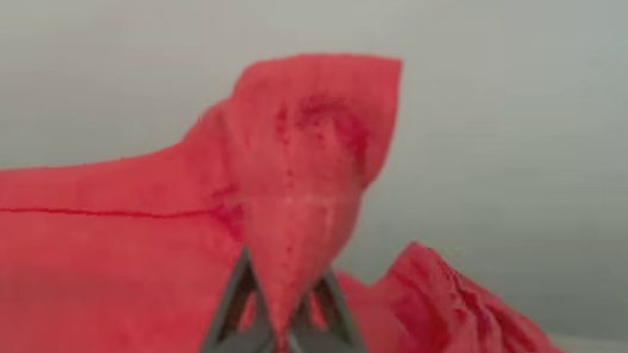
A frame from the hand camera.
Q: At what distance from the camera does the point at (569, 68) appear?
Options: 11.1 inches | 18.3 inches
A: 11.1 inches
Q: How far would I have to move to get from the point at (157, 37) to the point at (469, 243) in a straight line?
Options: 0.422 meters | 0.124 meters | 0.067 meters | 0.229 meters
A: 0.229 meters
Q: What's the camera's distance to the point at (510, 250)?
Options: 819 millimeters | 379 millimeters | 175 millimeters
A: 379 millimeters
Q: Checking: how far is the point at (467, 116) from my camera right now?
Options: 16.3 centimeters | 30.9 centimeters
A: 30.9 centimeters
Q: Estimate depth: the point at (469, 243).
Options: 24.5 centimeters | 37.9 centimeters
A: 37.9 centimeters
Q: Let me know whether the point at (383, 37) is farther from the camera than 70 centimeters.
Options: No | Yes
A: No
